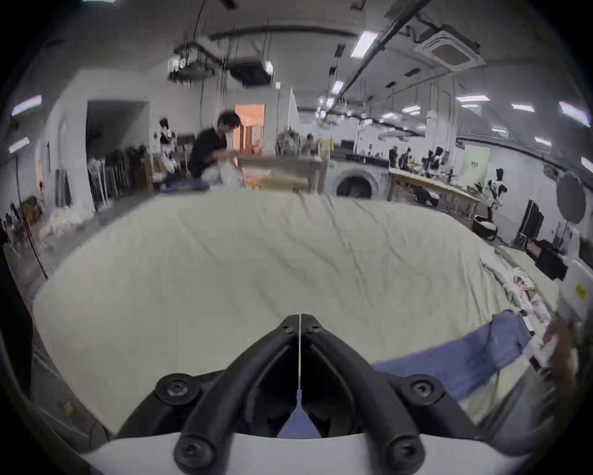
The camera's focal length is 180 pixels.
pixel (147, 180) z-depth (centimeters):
322
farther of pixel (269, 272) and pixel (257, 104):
pixel (257, 104)
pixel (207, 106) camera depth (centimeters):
426
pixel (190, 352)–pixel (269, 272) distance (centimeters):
23
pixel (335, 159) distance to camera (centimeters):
139
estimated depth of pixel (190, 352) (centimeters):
20
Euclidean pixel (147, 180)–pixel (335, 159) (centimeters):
454
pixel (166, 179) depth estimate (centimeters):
268
